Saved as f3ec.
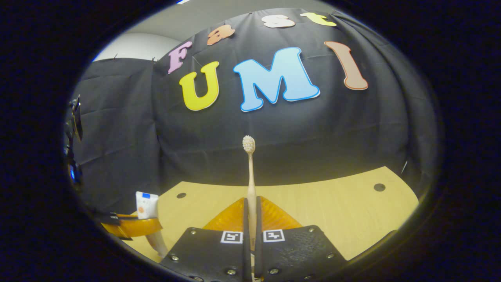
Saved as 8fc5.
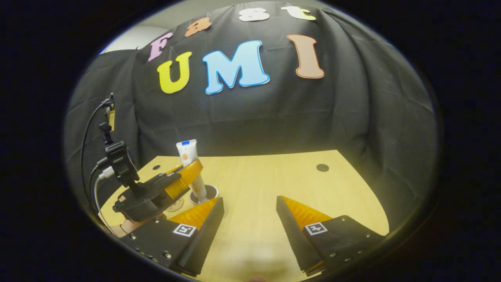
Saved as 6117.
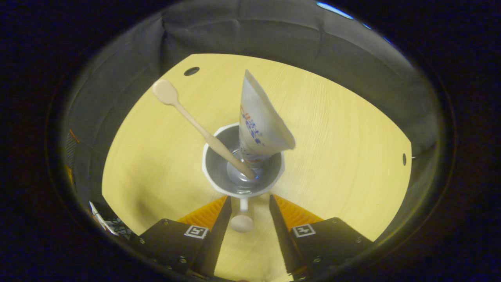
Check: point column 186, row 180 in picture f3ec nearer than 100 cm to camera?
yes
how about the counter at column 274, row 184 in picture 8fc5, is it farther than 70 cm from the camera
no
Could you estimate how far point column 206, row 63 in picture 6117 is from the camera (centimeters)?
33.1
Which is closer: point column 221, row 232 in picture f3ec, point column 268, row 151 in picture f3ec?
point column 221, row 232 in picture f3ec
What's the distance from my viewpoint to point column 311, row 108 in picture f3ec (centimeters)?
44.2
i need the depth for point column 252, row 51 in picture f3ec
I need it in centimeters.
47.8
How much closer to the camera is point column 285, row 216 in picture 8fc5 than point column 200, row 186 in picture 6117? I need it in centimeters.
10.0
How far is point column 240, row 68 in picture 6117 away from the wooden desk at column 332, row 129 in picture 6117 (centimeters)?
31.8
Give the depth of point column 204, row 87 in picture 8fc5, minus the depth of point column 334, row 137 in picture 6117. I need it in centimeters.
36.2
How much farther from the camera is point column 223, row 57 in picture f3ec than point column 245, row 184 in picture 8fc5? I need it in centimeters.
11.2
